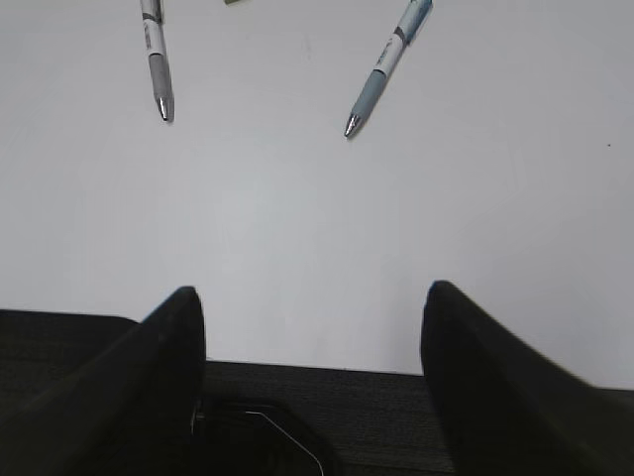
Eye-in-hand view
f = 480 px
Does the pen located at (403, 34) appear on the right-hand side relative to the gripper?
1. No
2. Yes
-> 2
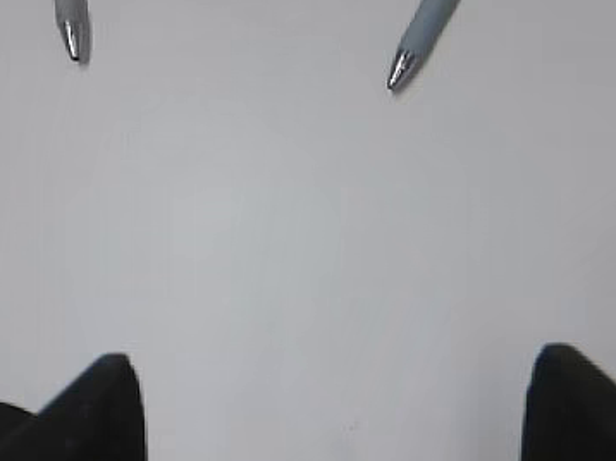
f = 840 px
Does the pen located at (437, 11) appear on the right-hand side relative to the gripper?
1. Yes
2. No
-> 1
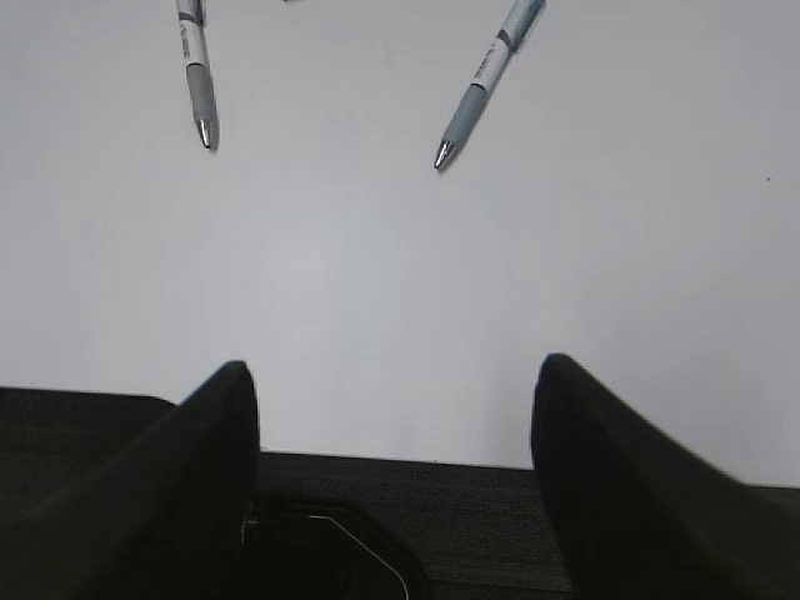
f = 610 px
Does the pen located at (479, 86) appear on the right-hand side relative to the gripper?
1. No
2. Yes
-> 2
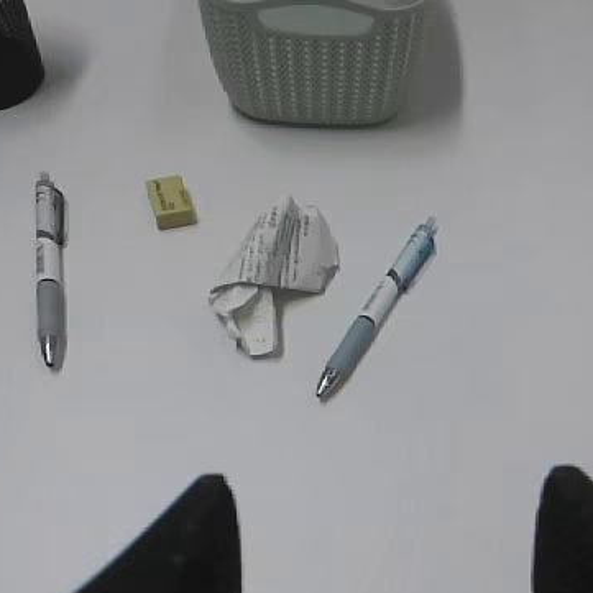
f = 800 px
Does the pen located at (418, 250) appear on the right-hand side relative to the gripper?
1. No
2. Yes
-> 2
